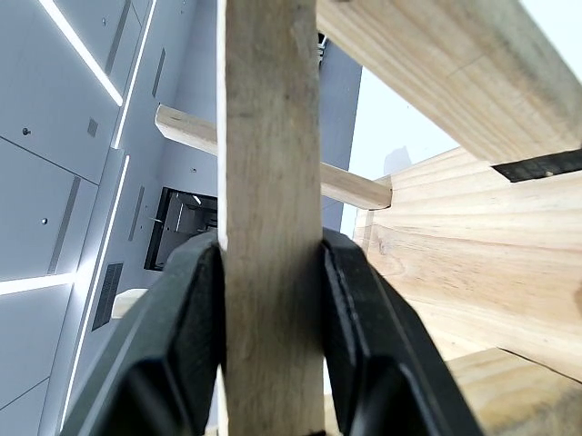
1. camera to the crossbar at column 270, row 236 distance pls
7.2cm
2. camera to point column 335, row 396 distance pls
6.5cm
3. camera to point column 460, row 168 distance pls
22.6cm
